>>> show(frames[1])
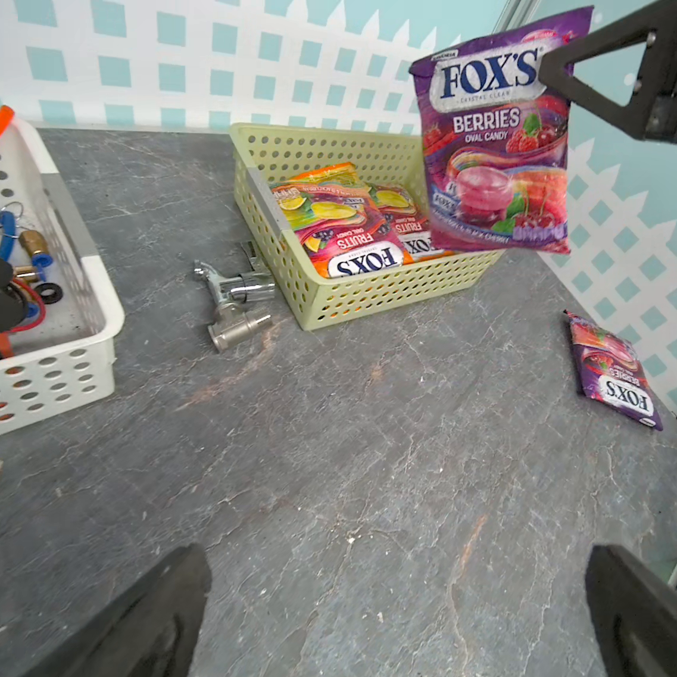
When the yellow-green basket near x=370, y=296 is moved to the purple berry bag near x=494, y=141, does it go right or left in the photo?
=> Right
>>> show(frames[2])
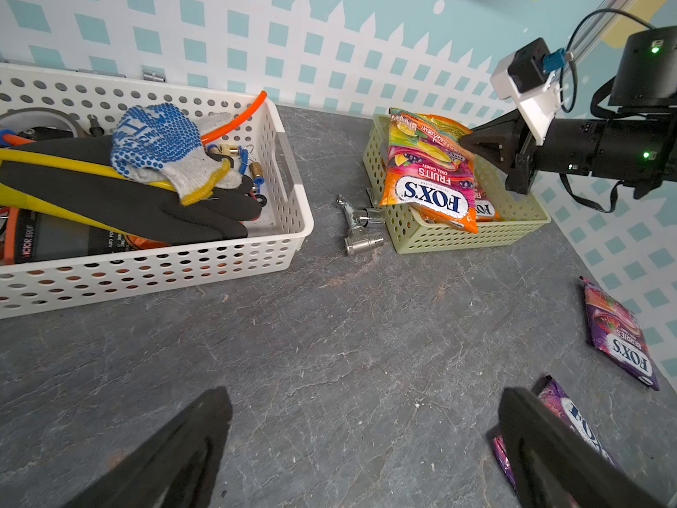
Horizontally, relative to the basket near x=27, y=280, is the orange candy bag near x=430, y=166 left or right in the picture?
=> Right
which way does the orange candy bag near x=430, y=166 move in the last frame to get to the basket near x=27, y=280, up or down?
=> Down
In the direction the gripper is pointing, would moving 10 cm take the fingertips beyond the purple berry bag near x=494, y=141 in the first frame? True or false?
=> False
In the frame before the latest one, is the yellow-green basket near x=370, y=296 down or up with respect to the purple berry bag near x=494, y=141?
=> Down
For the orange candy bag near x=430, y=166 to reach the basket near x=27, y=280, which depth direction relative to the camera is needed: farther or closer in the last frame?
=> Closer
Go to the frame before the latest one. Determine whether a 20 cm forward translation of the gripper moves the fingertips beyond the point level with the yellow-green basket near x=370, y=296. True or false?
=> False
